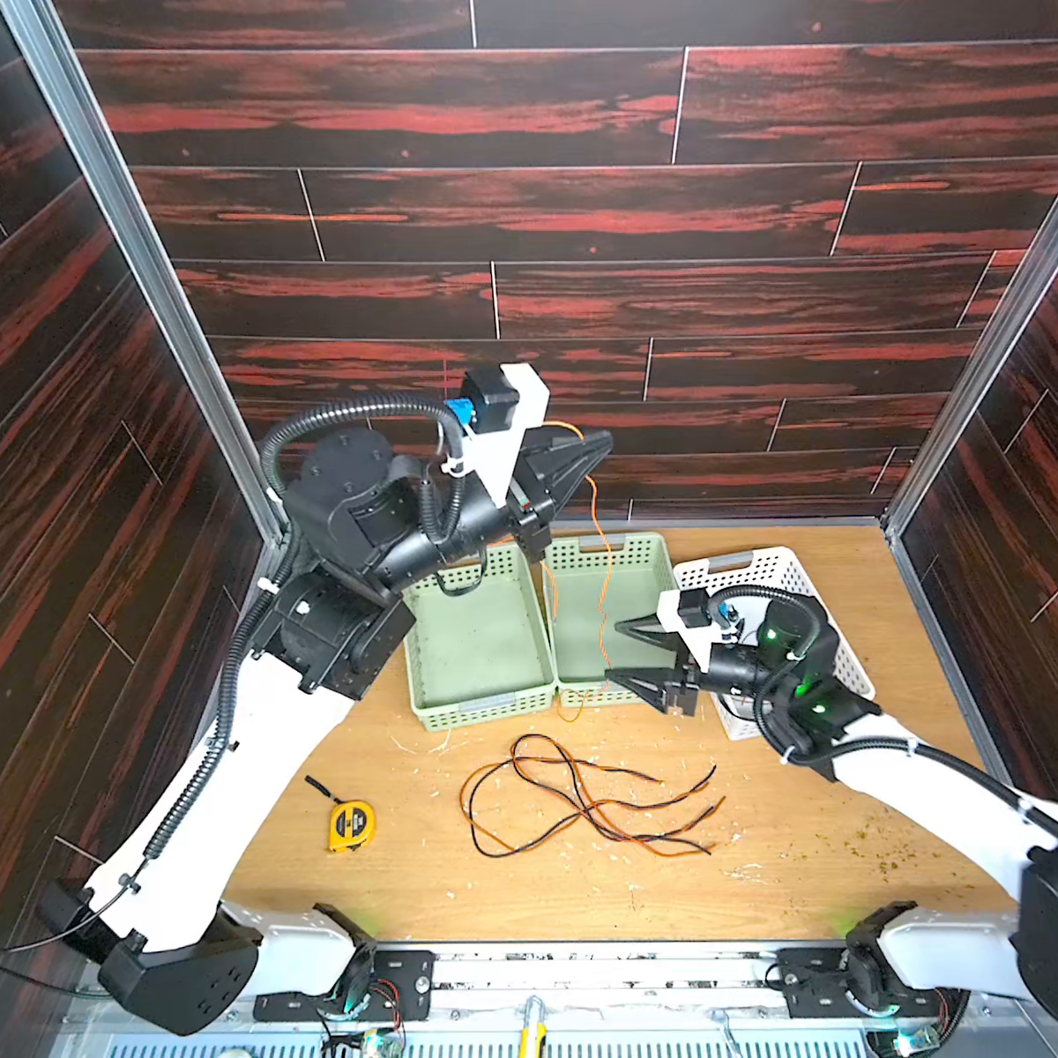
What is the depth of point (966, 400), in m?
1.021
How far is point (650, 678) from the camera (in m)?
0.665
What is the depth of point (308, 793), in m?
0.904
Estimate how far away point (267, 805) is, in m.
0.429
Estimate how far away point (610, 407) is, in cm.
101.9
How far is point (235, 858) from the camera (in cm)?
42.6
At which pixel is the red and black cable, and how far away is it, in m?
(630, 838), 0.857 m
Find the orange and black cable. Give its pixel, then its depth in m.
(507, 807), 0.894 m
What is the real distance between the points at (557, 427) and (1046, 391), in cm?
79.0
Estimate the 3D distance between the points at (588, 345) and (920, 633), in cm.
72.7
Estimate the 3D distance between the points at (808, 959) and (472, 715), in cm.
52.2
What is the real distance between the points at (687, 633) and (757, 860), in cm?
39.8
